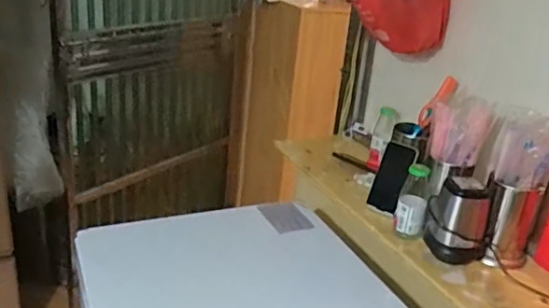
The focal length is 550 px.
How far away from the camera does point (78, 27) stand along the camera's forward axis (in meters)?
2.114

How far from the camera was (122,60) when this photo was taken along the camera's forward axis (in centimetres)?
226.3

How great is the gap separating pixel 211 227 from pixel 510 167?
63.2 cm

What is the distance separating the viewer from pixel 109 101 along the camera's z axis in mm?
2226

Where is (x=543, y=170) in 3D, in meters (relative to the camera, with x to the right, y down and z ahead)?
(0.515, 0.031, 1.047)

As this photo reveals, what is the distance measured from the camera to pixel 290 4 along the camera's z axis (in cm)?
251.9

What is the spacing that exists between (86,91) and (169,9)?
1.827 feet

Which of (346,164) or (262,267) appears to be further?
(346,164)

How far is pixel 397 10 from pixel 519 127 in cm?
45.5

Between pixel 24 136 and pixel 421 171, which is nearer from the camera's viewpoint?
pixel 421 171

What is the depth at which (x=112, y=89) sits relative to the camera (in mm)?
2209

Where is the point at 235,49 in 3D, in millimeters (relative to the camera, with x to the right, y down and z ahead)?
(-197, -534, 2783)

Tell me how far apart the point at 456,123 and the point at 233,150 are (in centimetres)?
195.2

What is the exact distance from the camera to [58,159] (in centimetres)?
212.4

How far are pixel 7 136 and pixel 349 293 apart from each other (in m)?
1.380

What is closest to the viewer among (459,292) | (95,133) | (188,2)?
(459,292)

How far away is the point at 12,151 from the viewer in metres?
1.996

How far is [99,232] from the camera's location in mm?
1142

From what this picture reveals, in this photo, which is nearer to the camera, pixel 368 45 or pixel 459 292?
pixel 459 292

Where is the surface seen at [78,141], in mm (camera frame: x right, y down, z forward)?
(-777, -50, 2172)

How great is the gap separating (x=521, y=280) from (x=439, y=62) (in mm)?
624

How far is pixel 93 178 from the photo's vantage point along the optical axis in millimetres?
2303

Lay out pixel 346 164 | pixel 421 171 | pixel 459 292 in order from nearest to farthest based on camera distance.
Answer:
pixel 459 292, pixel 421 171, pixel 346 164
